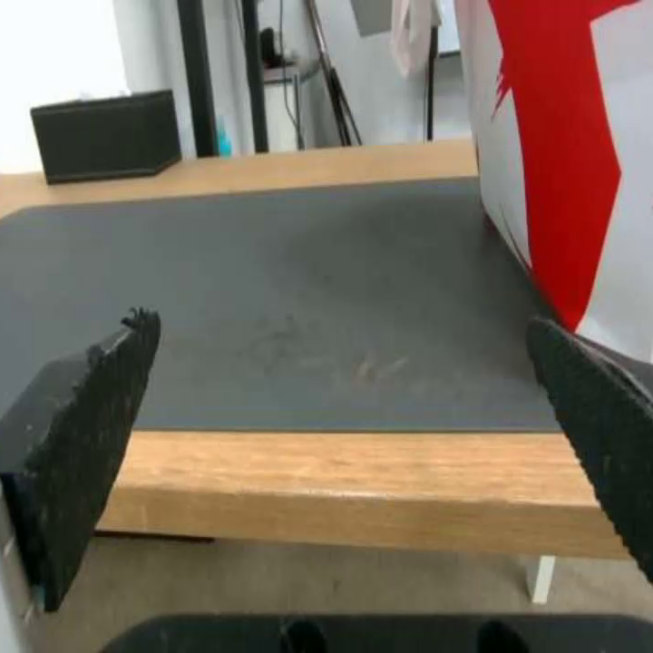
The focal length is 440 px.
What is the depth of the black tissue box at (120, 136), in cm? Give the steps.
Physical span: about 22.8 cm
Edges: (39, 147), (177, 130)
Apparent span = sqrt((177 - 39)^2 + (147 - 130)^2) = 139 px
Distance = focal length * physical span / apparent span = 440 * 22.8 / 139 = 72.2 cm
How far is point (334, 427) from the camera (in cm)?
22.6
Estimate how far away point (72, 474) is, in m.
0.083
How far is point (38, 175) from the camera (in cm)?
84.6
